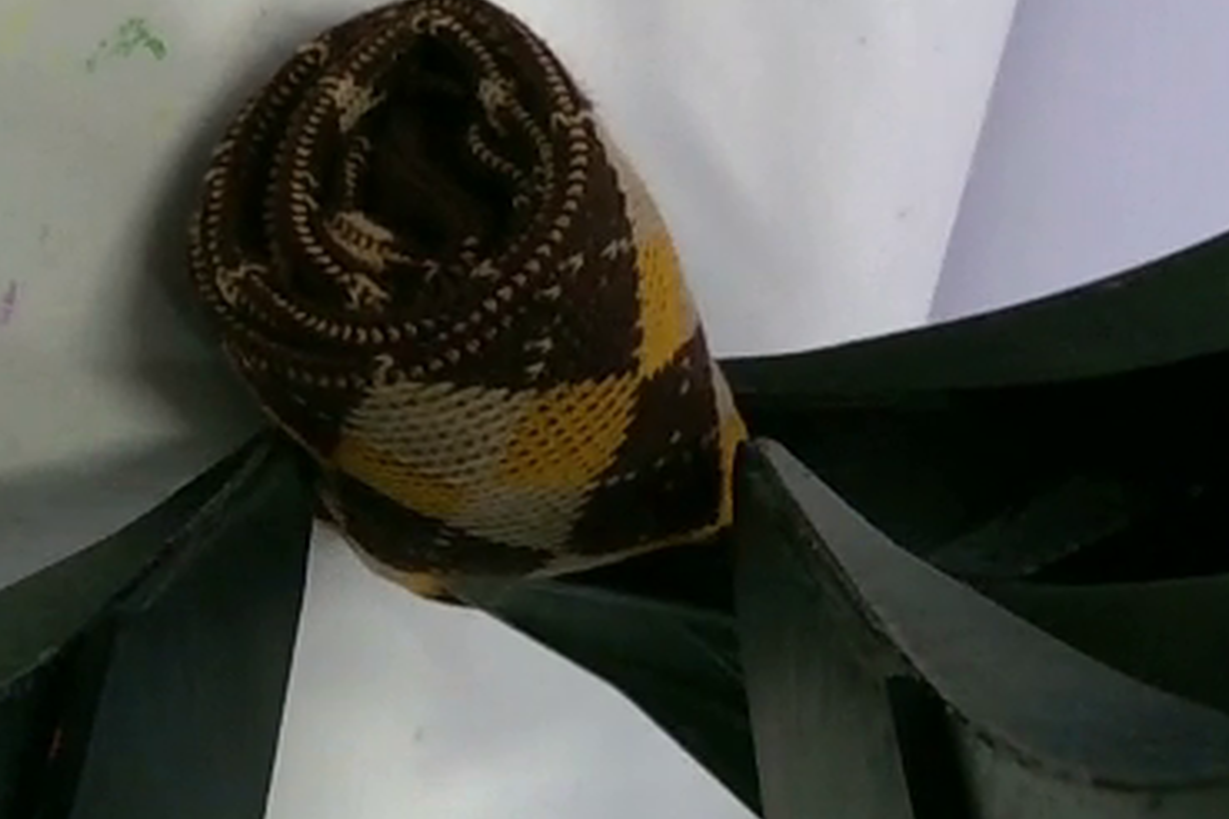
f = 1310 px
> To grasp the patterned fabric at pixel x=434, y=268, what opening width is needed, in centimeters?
Just about 4.3 centimeters.
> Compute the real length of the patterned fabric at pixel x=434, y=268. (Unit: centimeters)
I'd say 6.6 centimeters.
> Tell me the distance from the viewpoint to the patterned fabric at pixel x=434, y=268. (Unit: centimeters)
Its depth is about 12.6 centimeters.
